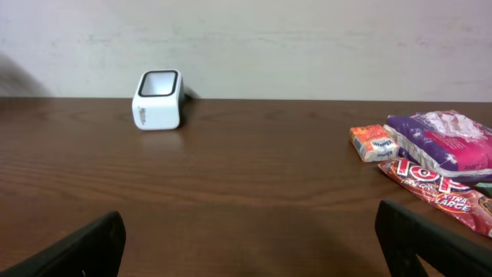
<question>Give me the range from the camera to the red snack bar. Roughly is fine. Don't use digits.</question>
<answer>twelve inches</answer>
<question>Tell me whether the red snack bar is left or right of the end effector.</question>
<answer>right</answer>
